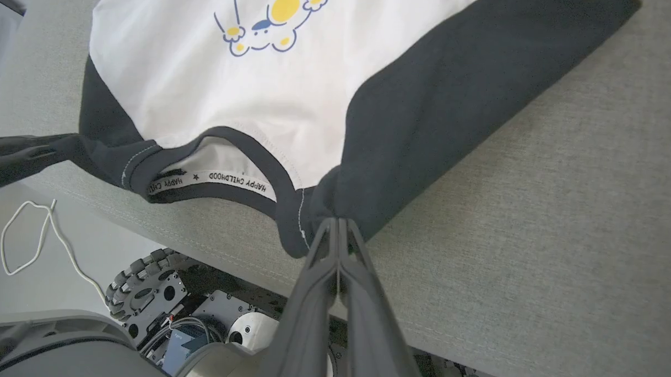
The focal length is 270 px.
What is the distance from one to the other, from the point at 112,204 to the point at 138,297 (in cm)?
29.1

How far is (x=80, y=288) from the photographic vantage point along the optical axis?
29.41 inches

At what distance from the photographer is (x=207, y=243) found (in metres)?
0.22

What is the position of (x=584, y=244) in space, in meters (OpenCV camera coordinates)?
(0.123, 0.028, 0.130)

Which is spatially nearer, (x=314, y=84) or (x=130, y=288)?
(x=314, y=84)

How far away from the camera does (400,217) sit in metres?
0.17

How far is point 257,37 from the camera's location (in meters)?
0.20

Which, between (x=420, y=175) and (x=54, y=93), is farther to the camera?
(x=54, y=93)

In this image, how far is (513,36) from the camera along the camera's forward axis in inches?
5.36

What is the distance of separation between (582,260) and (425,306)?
8.3 centimetres

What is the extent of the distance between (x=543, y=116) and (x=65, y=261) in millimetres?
1160

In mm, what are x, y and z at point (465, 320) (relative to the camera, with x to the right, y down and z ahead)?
(72, 73, 149)

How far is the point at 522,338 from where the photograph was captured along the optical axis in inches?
5.46

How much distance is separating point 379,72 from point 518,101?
0.07 m

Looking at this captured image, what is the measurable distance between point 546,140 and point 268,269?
18.9cm

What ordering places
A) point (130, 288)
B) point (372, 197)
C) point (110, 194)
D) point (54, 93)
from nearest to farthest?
point (372, 197) < point (110, 194) < point (54, 93) < point (130, 288)

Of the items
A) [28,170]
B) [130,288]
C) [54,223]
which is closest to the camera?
[28,170]

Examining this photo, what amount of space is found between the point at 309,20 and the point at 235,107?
8.0 cm

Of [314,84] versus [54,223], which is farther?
[54,223]

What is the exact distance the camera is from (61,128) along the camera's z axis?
0.917ft

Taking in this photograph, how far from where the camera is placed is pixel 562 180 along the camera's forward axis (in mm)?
134

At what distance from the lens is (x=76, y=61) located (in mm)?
275

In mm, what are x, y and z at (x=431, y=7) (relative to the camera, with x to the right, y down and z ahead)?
(52, -100, 148)
